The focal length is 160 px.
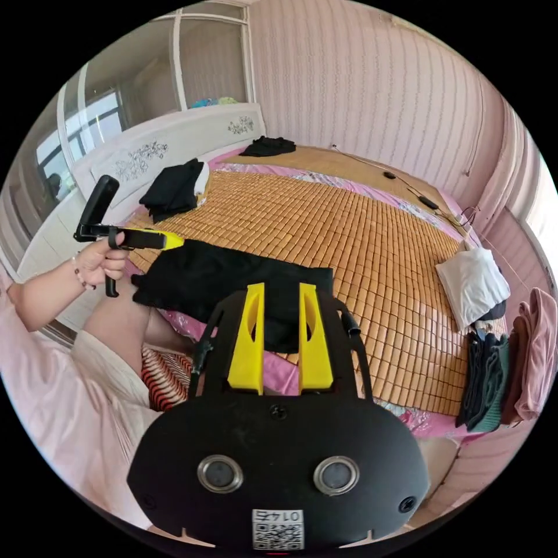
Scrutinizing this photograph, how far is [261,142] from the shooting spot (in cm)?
121.1

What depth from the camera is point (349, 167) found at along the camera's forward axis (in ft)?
3.169

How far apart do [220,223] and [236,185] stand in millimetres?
349

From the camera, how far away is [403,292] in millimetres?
375

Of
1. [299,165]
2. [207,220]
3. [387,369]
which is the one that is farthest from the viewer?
[299,165]

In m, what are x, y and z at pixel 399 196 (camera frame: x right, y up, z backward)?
(0.712, 0.525, -0.732)

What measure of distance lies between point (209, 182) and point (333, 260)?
80.0 cm

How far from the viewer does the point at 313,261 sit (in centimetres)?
44.1

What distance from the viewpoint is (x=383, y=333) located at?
0.319m

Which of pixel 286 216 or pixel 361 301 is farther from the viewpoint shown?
pixel 286 216

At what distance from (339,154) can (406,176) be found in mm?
657

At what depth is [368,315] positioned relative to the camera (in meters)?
0.346

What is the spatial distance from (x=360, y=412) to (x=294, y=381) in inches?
10.58

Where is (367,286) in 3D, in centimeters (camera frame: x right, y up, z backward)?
(22.7, -0.6, -38.8)

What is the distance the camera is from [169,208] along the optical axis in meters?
0.568

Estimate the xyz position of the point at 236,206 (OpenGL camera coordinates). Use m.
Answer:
(-0.183, 0.328, -0.624)

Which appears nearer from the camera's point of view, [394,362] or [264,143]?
[394,362]

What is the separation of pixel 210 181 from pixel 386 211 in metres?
0.974

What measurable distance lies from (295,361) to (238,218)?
516 millimetres

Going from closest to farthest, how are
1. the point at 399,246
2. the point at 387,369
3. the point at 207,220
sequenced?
the point at 387,369, the point at 399,246, the point at 207,220

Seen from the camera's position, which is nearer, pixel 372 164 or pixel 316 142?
pixel 372 164

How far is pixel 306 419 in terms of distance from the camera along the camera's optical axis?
1.62 inches

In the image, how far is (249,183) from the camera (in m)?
0.755
